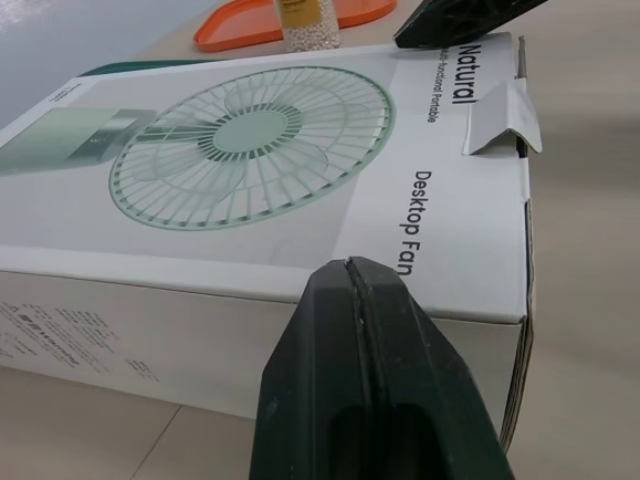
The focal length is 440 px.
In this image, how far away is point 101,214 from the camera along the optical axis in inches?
6.02

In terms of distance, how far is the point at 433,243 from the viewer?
0.112 meters

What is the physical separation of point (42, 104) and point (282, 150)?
6.82 inches

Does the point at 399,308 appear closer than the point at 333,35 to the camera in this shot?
Yes

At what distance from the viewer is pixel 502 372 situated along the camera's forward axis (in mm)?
104

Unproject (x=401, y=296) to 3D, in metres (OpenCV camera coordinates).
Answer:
(0.015, 0.010, 0.079)

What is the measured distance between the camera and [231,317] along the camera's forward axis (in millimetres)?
121

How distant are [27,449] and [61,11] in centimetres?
65.2

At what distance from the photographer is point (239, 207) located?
0.458 feet

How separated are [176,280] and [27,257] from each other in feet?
0.204

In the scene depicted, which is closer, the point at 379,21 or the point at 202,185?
the point at 202,185

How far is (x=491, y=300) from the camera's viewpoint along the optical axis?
9.5cm

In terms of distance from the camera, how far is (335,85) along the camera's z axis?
18.7cm

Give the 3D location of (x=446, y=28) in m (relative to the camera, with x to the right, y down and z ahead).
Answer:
(0.055, -0.093, 0.190)

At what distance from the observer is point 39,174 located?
0.609 ft

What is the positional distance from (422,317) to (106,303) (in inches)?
4.15

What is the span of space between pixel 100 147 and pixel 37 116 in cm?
7.5

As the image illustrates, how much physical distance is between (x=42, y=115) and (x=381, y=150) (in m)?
0.195

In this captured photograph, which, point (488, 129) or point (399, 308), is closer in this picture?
point (399, 308)

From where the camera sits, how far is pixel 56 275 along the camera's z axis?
0.135 m

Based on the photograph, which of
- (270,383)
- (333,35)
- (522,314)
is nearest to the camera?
(270,383)

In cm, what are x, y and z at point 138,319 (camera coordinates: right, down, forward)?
(-5.7, 2.5, 13.8)

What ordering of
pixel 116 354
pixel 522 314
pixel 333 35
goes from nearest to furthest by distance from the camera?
pixel 522 314 < pixel 116 354 < pixel 333 35
